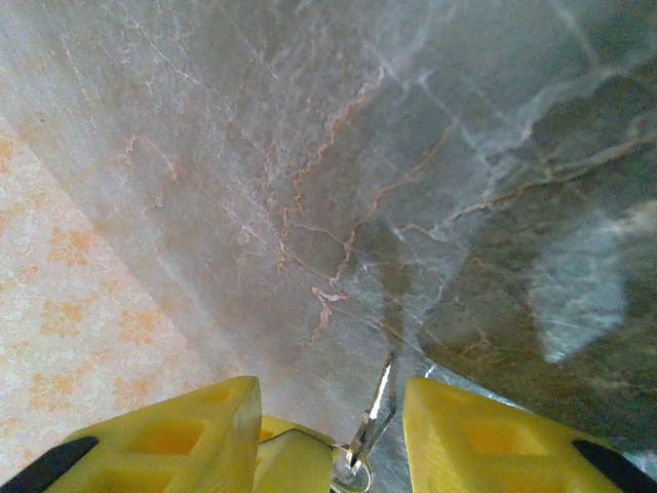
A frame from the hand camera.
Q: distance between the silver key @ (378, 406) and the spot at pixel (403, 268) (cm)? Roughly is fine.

5

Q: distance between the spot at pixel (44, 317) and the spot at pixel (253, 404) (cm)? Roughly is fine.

56

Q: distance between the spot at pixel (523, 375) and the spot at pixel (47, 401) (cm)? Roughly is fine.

62

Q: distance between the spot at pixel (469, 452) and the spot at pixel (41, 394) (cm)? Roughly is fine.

62

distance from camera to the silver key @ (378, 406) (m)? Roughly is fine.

0.11

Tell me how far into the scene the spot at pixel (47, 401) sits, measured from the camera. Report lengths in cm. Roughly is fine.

51

